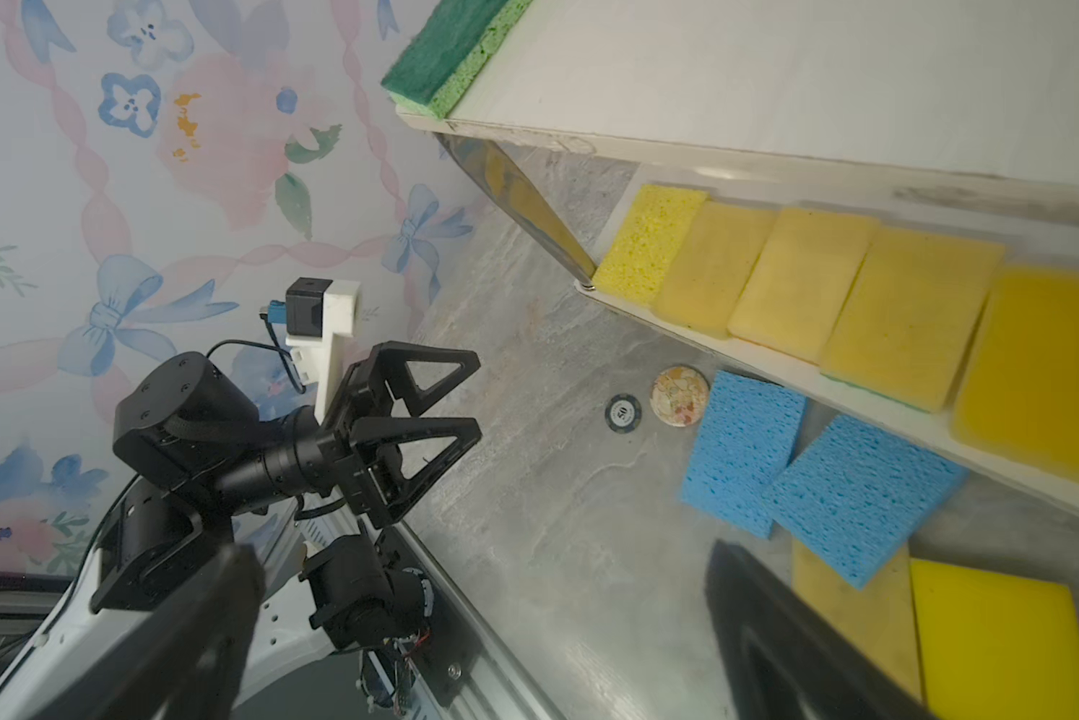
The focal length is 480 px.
Q1. Reading the image from its top edge downward, does the bright yellow sponge @ (656, 225) come after the blue sponge @ (863, 487)?
A1. No.

Q2. A card covers exactly one half of the image, left or right. Which half must it be if the blue sponge @ (863, 487) is hidden?
A2. Right.

